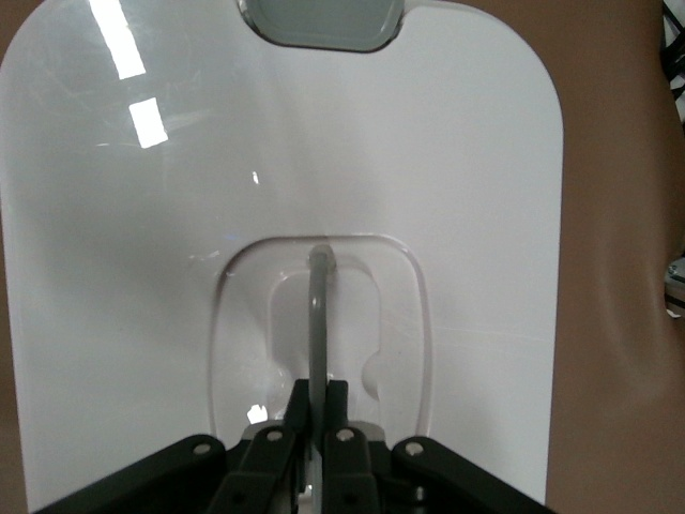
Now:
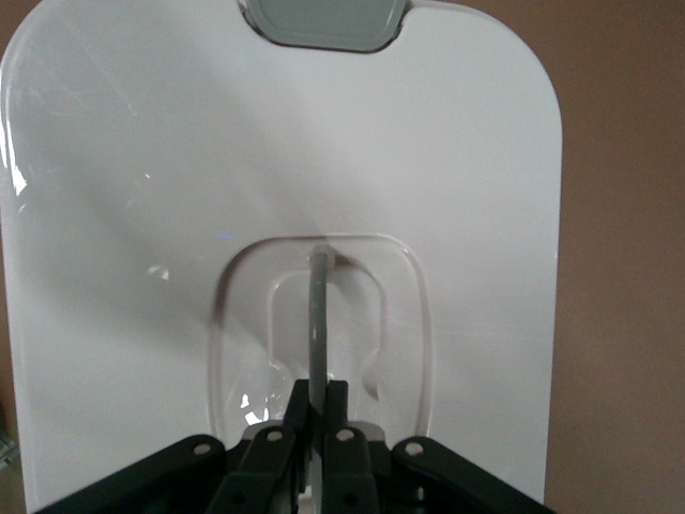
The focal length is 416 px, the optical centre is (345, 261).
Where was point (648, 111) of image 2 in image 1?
[558, 64]
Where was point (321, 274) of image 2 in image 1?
moved
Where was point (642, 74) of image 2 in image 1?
[562, 32]
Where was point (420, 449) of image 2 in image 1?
on the gripper
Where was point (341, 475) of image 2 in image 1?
on the gripper
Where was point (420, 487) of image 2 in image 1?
on the gripper
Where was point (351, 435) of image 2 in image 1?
on the gripper
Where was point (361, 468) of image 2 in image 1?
on the gripper
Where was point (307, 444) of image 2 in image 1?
on the gripper
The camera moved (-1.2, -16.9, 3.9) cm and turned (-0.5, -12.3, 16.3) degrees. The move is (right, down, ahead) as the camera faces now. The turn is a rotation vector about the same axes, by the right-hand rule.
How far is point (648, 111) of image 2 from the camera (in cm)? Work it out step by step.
Same point in image 1: (558, 64)
Lens distortion: small
With the camera's turn undone = (558, 64) rotated by (0.5, 12.3, -16.3) degrees = (608, -40)
Shift in y = -40 − 111 = -151 px
Pixels from centre = -40 − 261 = -301 px
Depth = (focal length × move down − pixels from centre × move ahead) / shift = (416 × (-16.9) − (-301) × 3.9) / (-151) = (-7030.4 − (-1173.9)) / (-151) = -5856.5 / (-151) = 38.8 cm
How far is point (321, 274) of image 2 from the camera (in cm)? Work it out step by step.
Same point in image 1: it moved, so can't triangulate
Estimated depth ≈ 16.8 cm
